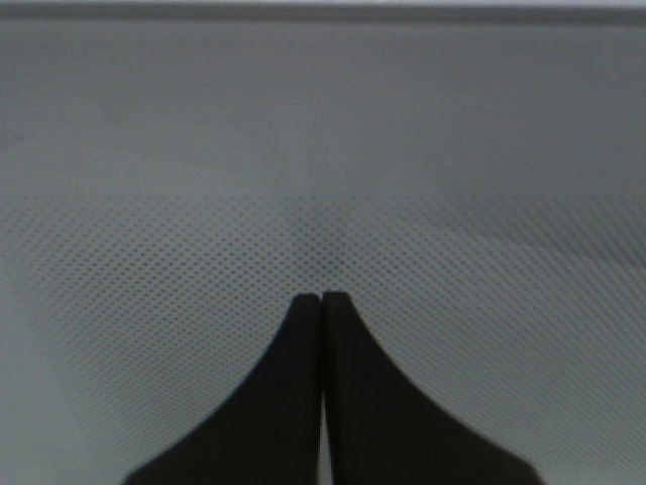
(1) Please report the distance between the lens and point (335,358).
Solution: 8.9 centimetres
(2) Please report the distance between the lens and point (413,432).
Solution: 6.6 centimetres
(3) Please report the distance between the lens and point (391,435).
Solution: 6.5 centimetres
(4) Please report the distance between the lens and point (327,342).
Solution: 9.6 centimetres
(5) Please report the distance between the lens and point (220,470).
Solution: 5.8 centimetres
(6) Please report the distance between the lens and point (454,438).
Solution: 6.4 centimetres
